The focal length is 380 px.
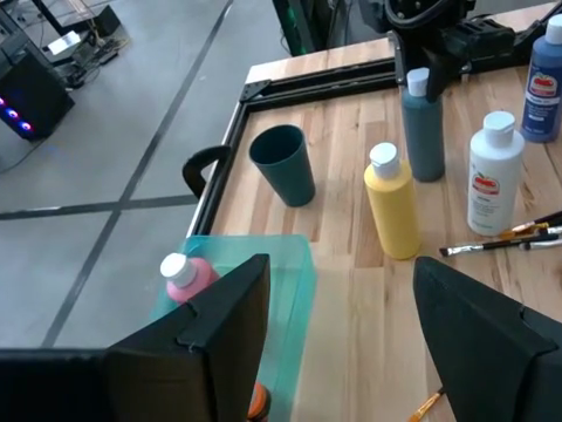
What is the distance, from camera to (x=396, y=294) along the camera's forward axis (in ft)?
1.446

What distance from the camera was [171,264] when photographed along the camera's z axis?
0.368m

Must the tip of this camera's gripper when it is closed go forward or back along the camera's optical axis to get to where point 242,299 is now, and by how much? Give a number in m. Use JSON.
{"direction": "back", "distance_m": 0.030}

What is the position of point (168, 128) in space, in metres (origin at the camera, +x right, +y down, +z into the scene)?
(-0.749, -0.551, 2.603)

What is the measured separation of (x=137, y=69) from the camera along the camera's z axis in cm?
339.5

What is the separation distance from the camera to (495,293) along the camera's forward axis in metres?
0.077

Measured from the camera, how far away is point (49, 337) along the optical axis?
69.52 inches

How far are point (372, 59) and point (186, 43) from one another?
3077mm

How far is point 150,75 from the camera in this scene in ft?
10.640

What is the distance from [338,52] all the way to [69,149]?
8.674 feet

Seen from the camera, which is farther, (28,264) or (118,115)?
(118,115)

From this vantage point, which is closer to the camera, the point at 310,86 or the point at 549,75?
the point at 549,75

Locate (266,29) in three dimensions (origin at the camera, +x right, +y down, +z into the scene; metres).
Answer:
(-0.112, -1.462, 3.084)

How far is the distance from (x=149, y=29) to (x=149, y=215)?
2.725 metres

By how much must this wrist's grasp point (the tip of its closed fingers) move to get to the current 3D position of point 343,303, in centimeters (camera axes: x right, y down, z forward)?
(5.9, 9.3, 35.0)

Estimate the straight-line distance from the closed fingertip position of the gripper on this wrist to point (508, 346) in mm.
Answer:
52

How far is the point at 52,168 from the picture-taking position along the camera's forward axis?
279.5cm

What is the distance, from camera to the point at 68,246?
2.147m

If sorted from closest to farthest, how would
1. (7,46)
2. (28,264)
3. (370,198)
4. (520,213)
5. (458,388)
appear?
(458,388) < (370,198) < (520,213) < (28,264) < (7,46)

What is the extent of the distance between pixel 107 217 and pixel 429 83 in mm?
2125

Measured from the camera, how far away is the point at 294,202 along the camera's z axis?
576mm

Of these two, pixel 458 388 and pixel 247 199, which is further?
pixel 247 199

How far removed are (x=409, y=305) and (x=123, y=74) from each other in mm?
3621

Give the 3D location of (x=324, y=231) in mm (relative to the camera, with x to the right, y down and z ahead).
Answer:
(63, 29, 538)

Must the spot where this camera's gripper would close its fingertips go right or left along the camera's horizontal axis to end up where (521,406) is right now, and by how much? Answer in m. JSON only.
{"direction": "right", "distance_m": 0.020}

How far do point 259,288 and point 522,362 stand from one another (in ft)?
0.180

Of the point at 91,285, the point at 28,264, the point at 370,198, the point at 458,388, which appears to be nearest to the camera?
the point at 458,388
